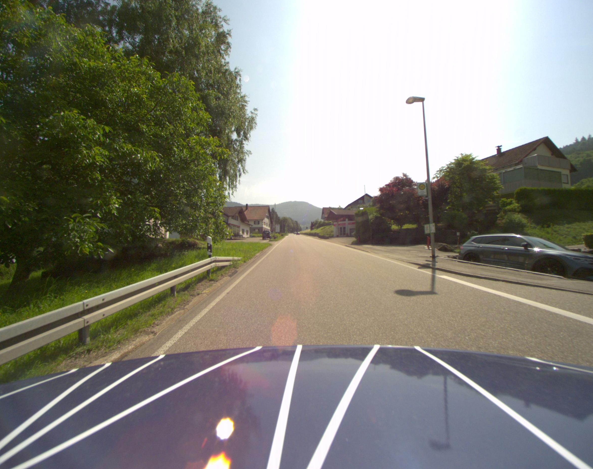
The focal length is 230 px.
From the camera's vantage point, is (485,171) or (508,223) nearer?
(508,223)

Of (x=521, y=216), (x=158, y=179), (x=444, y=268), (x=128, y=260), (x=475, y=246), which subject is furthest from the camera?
(x=521, y=216)

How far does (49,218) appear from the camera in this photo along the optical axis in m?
4.85

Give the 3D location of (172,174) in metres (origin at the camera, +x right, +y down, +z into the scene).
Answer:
(-4.38, -2.13, 8.10)

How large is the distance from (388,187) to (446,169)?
21.4 feet

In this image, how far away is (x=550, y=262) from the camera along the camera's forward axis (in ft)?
23.4

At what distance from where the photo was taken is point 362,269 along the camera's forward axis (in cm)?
908

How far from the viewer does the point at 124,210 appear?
634cm

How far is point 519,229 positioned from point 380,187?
39.9 ft

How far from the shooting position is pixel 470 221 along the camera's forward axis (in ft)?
78.0

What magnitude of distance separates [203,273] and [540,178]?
124ft

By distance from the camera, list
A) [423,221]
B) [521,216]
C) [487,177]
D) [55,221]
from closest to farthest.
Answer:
[55,221]
[521,216]
[487,177]
[423,221]

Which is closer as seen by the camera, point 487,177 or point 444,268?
point 444,268

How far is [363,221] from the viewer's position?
77.9 ft

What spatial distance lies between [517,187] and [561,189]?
152 inches

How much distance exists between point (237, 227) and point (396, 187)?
1565 inches

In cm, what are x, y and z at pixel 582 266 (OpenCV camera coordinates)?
(833, 93, 654)

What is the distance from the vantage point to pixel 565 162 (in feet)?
90.6

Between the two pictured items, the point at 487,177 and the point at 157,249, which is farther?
the point at 487,177

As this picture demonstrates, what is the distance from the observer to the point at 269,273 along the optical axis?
889 centimetres

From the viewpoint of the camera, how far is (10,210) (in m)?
4.00

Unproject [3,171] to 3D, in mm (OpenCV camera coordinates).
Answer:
(-7052, -1526, 5593)

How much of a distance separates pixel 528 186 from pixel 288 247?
93.5 ft
